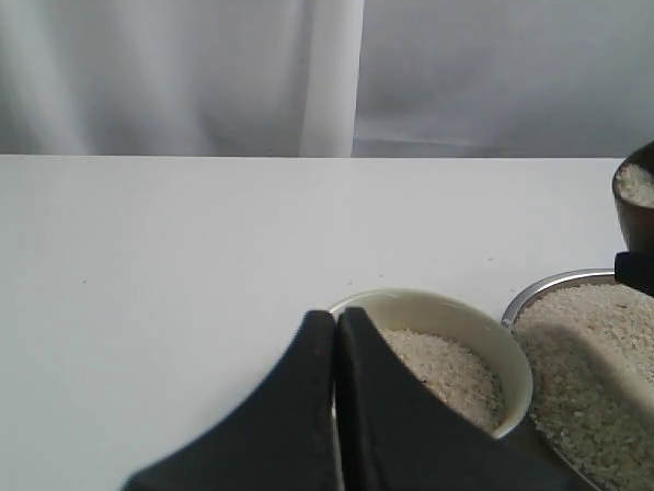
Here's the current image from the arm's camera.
How far back is the spot at pixel <173, 363> relative to the spot at pixel <307, 332>, as seen by the camera? [cm] Reply in plain English.
Answer: 26.9 cm farther.
The spot at pixel <213, 374> is less than 50 cm from camera, true?
Answer: yep
What's the distance to the spot at pixel <480, 244> from the camera position? [cm] Reply in plain English.
Answer: Close to 50.2 cm.
Could you estimate how far the spot at pixel <248, 304> is from the camera? [cm] Reply in plain English.
Answer: It's roughly 42.4 cm from the lens.
